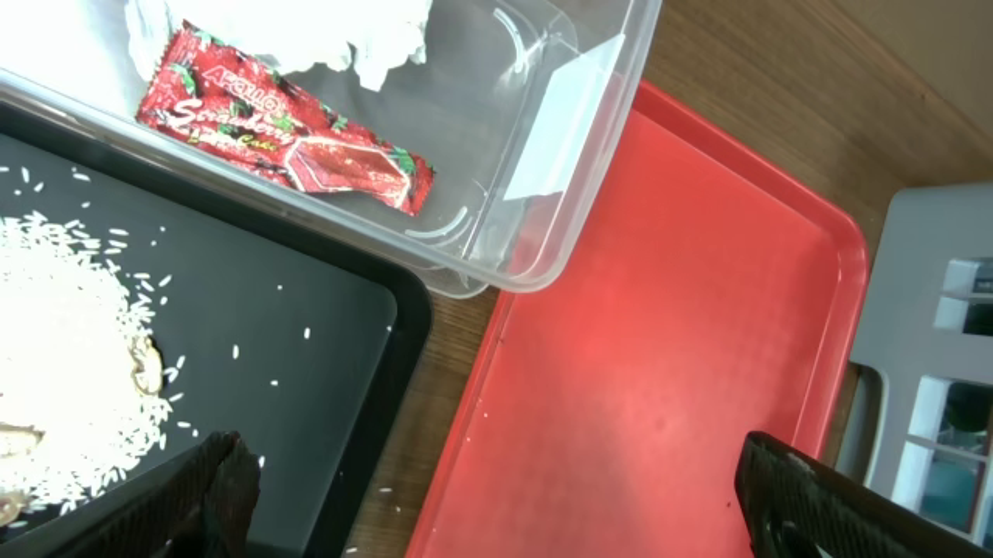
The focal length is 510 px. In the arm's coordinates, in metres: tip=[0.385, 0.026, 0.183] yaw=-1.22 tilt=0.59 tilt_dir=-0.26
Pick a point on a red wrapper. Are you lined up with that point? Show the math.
Red wrapper: pixel (222, 103)
Spot straight below the gripper: (369, 346)
Offset right in the picture ≈ -0.072 m
Offset up in the picture ≈ 0.119 m
Picture right, in the arm's axes = (cos(yaw), sin(yaw)) = (cos(-1.22), sin(-1.22)) = (0.344, -0.939)
Picture up, in the arm's axes = (-sin(yaw), cos(yaw)) = (0.939, 0.344)
Move = offset right * picture right + offset up * picture up = -0.072 * (0.344, -0.939) + 0.119 * (0.939, 0.344) = (0.087, 0.109) m
Target = tip + move = (0.385, 0.026) + (0.087, 0.109) = (0.472, 0.135) m
Distance to move = sqrt(0.087^2 + 0.109^2) = 0.139 m
Lined up (within 0.02 m)? 0.139 >= 0.02, so no
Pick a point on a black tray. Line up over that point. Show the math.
Black tray: pixel (233, 253)
Spot straight below the gripper: (369, 346)
Offset right in the picture ≈ -0.067 m
Offset up in the picture ≈ 0.049 m
Picture right, in the arm's axes = (cos(yaw), sin(yaw)) = (cos(-1.22), sin(-1.22)) = (0.344, -0.939)
Picture up, in the arm's axes = (-sin(yaw), cos(yaw)) = (0.939, 0.344)
Move = offset right * picture right + offset up * picture up = -0.067 * (0.344, -0.939) + 0.049 * (0.939, 0.344) = (0.023, 0.080) m
Target = tip + move = (0.385, 0.026) + (0.023, 0.080) = (0.408, 0.106) m
Distance to move = sqrt(0.023^2 + 0.080^2) = 0.083 m
Lined up already (within 0.02 m)? 0.083 >= 0.02, so no
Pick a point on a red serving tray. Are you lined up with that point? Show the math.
Red serving tray: pixel (674, 351)
Spot straight below the gripper: (369, 346)
Offset right in the picture ≈ 0.208 m
Offset up in the picture ≈ -0.010 m
Picture right, in the arm's axes = (cos(yaw), sin(yaw)) = (cos(-1.22), sin(-1.22)) = (0.344, -0.939)
Picture up, in the arm's axes = (-sin(yaw), cos(yaw)) = (0.939, 0.344)
Move = offset right * picture right + offset up * picture up = 0.208 * (0.344, -0.939) + (-0.010) * (0.939, 0.344) = (0.062, -0.199) m
Target = tip + move = (0.385, 0.026) + (0.062, -0.199) = (0.447, -0.173) m
Distance to move = sqrt(0.062^2 + (-0.199)^2) = 0.208 m
Lined up (within 0.02 m)? 0.208 >= 0.02, so no
